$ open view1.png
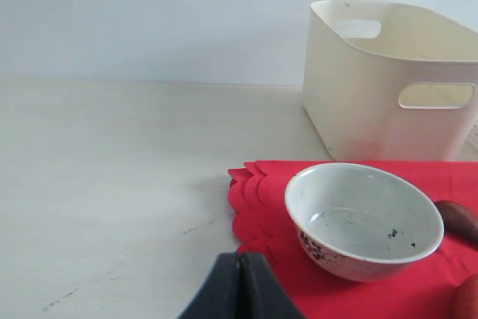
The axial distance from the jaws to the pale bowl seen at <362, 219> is 23.3 cm.
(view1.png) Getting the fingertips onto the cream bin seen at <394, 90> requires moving 14.9 cm right, 1.4 cm up and 29.3 cm forward.
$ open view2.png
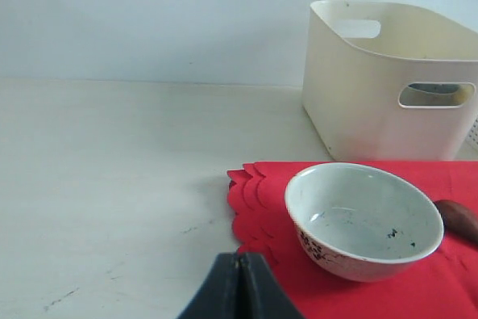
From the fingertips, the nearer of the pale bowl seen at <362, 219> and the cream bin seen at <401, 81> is the pale bowl.
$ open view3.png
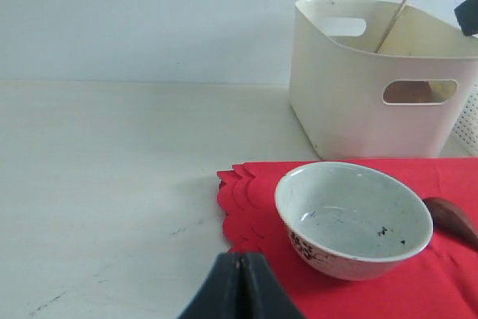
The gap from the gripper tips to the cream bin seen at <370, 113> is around 34.1 cm.
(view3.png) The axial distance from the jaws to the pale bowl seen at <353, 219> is 25.5 cm.
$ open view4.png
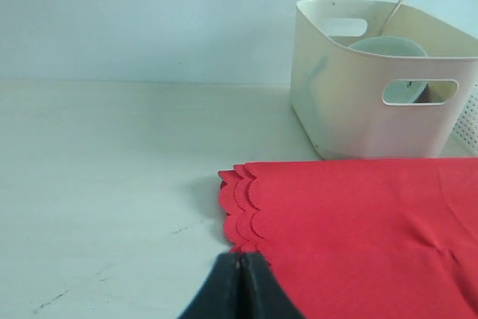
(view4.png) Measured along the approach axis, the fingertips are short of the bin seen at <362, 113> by 31.7 cm.
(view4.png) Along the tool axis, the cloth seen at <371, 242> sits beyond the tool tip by 22.4 cm.
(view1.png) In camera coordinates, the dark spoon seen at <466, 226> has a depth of 37.1 cm.
